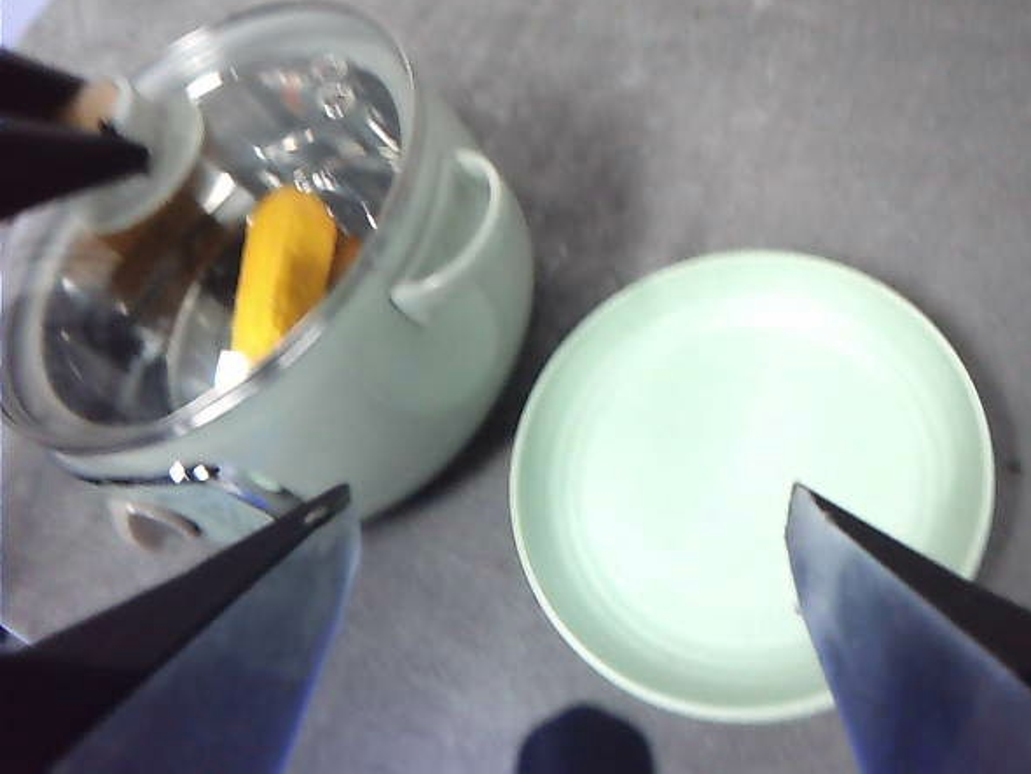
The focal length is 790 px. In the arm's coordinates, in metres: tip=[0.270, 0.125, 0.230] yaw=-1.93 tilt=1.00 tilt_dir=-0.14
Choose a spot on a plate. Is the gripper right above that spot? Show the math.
Plate: at (752, 479)
Where the gripper would land: (742, 712)
Gap right in the picture ≈ 0.014 m
Gap up in the picture ≈ 0.095 m
Picture right, in the arm's axes = (cos(yaw), sin(yaw)) = (cos(-1.93), sin(-1.93)) = (-0.352, -0.936)
Picture up, in the arm's axes = (-sin(yaw), cos(yaw)) = (0.936, -0.352)
Move = gap right · picture right + gap up · picture up = 0.014 · (-0.352, -0.936) + 0.095 · (0.936, -0.352) = (0.084, -0.047) m
Goal = tip + move = (0.270, 0.125) + (0.084, -0.047) = (0.354, 0.078) m
Distance to move = √(0.084² + (-0.047)²) = 0.096 m
Lined up (within 0.02 m)? 0.096 ≥ 0.02, so no
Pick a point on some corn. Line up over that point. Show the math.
Corn: at (289, 269)
Where the gripper would land: (742, 712)
Gap right in the picture ≈ -0.192 m
Gap up in the picture ≈ 0.200 m
Picture right, in the arm's axes = (cos(yaw), sin(yaw)) = (cos(-1.93), sin(-1.93)) = (-0.352, -0.936)
Picture up, in the arm's axes = (-sin(yaw), cos(yaw)) = (0.936, -0.352)
Move = gap right · picture right + gap up · picture up = -0.192 · (-0.352, -0.936) + 0.200 · (0.936, -0.352) = (0.255, 0.109) m
Goal = tip + move = (0.270, 0.125) + (0.255, 0.109) = (0.525, 0.234) m
Distance to move = √(0.255² + 0.109²) = 0.277 m
Lined up already (within 0.02 m)? 0.277 ≥ 0.02, so no
